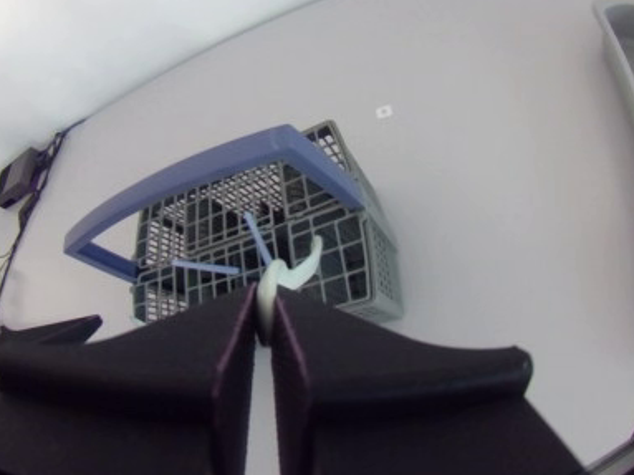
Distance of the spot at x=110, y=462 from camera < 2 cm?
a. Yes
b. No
b
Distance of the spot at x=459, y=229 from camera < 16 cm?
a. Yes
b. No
b
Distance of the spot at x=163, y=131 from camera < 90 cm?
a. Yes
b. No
a
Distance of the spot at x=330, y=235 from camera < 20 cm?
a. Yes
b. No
b
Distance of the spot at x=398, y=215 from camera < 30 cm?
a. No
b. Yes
a
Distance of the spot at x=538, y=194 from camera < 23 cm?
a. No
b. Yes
a
